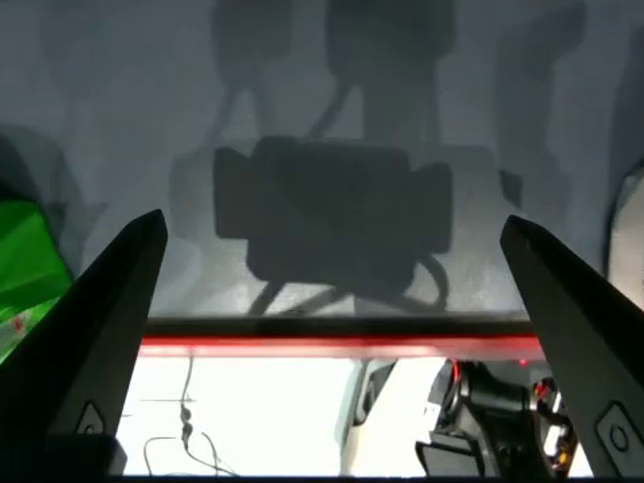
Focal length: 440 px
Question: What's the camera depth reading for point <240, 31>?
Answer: About 15.7 cm

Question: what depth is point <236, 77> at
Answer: About 15.9 cm

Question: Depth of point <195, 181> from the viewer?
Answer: About 16.5 cm

